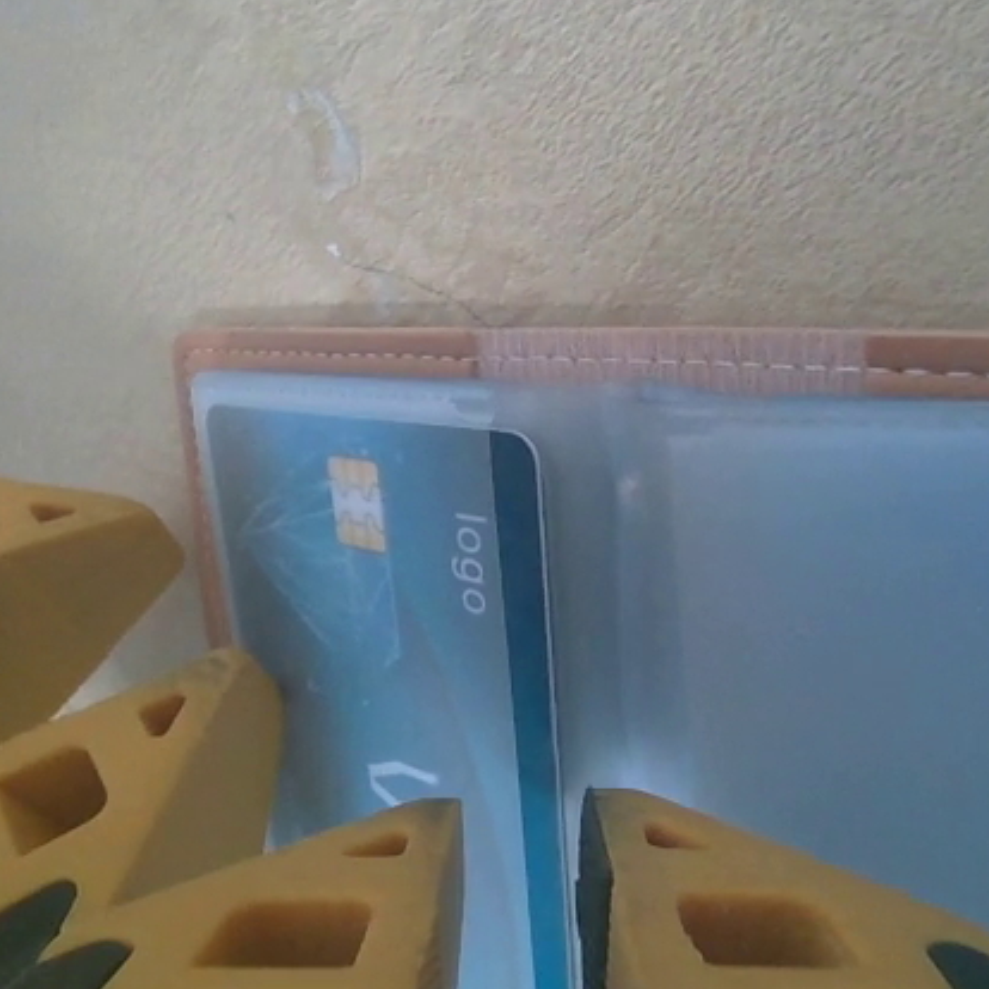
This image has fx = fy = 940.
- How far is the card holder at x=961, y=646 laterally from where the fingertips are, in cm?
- 3.7 cm right
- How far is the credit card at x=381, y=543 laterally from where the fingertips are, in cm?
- 1.8 cm left
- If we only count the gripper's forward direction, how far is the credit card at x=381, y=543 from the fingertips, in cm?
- around 3.1 cm
